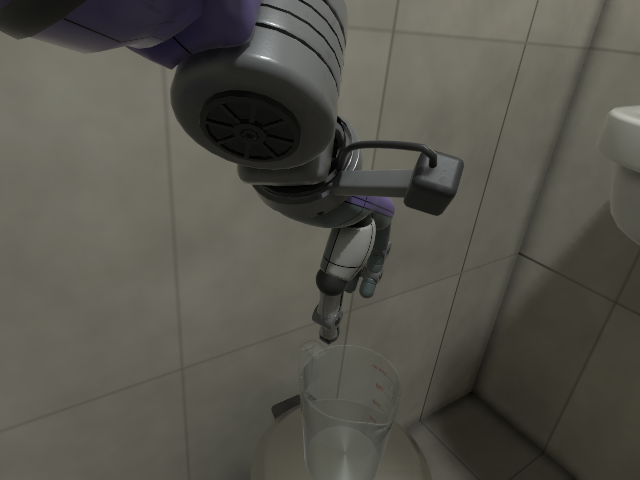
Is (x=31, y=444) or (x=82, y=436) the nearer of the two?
(x=31, y=444)

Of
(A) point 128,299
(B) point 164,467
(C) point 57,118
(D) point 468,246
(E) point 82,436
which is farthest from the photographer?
(D) point 468,246

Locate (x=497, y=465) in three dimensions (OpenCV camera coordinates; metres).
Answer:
(0.421, 0.535, 1.051)

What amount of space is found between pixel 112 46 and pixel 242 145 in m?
0.064

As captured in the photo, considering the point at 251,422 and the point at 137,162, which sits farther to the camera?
the point at 251,422

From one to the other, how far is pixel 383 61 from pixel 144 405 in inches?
22.43

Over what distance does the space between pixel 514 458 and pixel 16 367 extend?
106.8cm

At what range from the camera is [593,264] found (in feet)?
2.996

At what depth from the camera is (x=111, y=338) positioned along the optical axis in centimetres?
53.9

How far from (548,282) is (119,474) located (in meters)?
0.916

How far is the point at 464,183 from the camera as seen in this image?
2.656 feet

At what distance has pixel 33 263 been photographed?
1.482ft

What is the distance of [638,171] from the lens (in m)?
0.484

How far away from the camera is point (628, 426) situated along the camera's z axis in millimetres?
916

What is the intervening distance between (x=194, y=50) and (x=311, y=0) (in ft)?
0.168

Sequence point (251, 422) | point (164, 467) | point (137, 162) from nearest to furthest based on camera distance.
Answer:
point (137, 162), point (164, 467), point (251, 422)

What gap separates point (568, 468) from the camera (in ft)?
3.436

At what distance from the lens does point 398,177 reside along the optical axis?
0.643ft

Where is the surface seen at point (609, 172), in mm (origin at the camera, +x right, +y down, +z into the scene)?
(559, -130, 856)

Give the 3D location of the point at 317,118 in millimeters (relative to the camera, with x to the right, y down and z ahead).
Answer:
(-1, -46, 169)

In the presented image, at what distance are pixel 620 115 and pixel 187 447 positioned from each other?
75.1 centimetres

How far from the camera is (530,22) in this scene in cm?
72.1

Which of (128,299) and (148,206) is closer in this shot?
(148,206)
